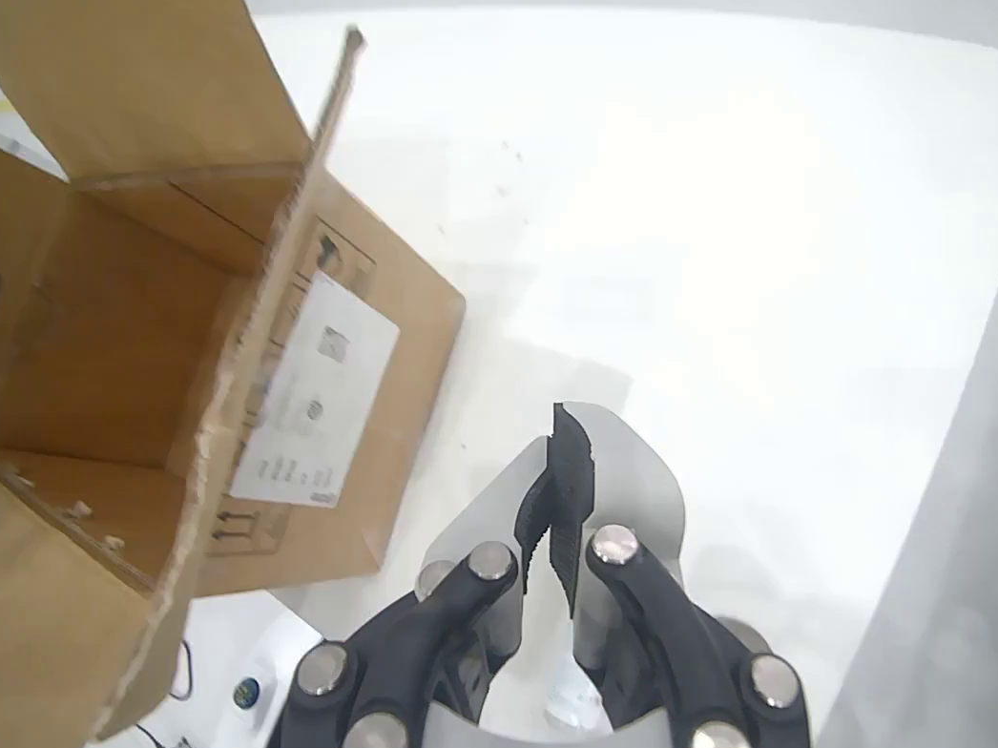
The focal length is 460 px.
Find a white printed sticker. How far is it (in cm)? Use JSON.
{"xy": [314, 404], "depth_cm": 26.3}
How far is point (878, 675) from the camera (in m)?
0.74
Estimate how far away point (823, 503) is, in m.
0.27
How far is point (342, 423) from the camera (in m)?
0.29
